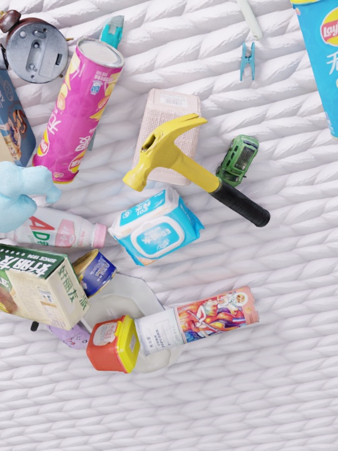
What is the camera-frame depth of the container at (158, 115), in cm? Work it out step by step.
Opposite edges: (178, 91), (160, 182)
Physical size parallel to the image plane ≈ 13.5 cm
Size in the image = √((178 - 160)² + (182 - 91)²) = 93 px
Focal length ≈ 570 px
Depth = focal length × physical size / size in the image = 570 × 13.5 / 93 = 82.7 cm
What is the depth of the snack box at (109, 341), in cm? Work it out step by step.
Opposite edges: (125, 315), (125, 373)
Physical size parallel to the image plane ≈ 10.5 cm
Size in the image = 373 - 315 = 58 px
Depth = focal length × physical size / size in the image = 570 × 10.5 / 58 = 103.2 cm
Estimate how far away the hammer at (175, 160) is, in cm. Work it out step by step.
Opposite edges: (124, 176), (270, 219)
Physical size parallel to the image plane ≈ 22.2 cm
Size in the image = √((270 - 124)² + (219 - 176)²) = 152 px
Depth = focal length × physical size / size in the image = 570 × 22.2 / 152 = 83.2 cm
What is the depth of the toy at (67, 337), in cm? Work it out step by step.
Opposite edges: (32, 322), (87, 344)
Physical size parallel to the image plane ≈ 11.3 cm
Size in the image = √((87 - 32)² + (344 - 322)²) = 59 px
Depth = focal length × physical size / size in the image = 570 × 11.3 / 59 = 109.2 cm
